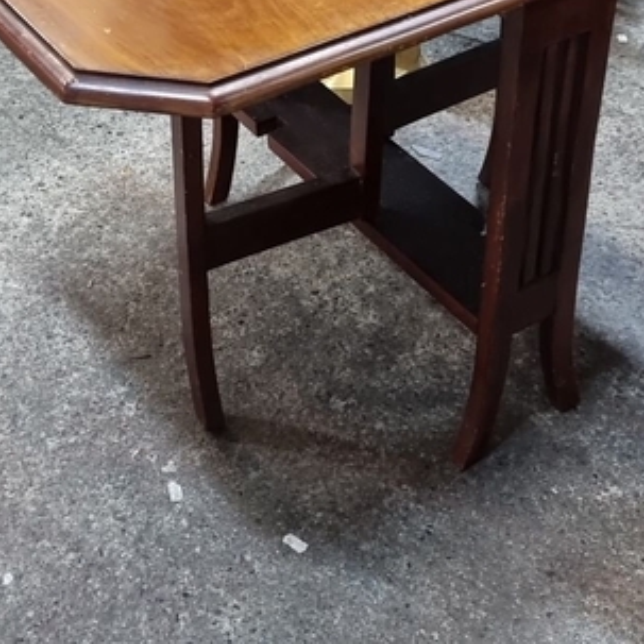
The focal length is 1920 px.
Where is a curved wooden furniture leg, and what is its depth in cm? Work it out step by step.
Location: (194, 270)
Edges: (183, 117), (207, 428)
Size in the image = √((207 − 183)² + (428 − 117)²) = 312 px
True size ≈ 31.9 cm
Depth = focal length × true size ÷ size in the image = 1920 × 31.9 ÷ 312 = 196.3 cm
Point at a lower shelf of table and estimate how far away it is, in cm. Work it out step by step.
Location: (404, 198)
Edges: (279, 98), (479, 283)
Size in the image = √((479 − 279)² + (283 − 98)²) = 272 px
True size ≈ 31.1 cm
Depth = focal length × true size ÷ size in the image = 1920 × 31.1 ÷ 272 = 219.5 cm
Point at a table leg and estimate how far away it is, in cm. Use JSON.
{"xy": [536, 194], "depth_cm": 190.8}
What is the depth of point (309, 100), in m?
2.301
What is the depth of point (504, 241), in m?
1.903
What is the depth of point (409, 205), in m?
2.197
